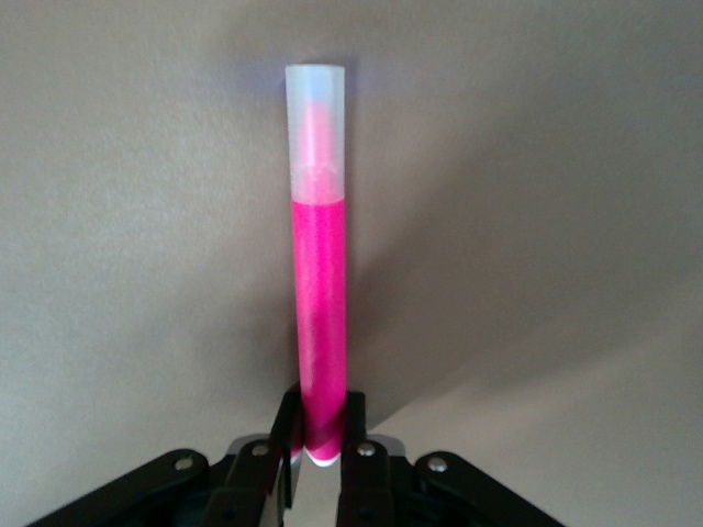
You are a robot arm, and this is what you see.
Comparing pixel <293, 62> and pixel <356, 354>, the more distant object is pixel <356, 354>.
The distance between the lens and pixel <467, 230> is 13 cm.
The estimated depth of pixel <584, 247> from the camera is 14 cm.
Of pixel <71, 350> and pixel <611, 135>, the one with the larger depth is pixel <71, 350>.
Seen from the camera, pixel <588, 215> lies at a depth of 13 cm.
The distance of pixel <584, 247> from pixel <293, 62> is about 11 cm.
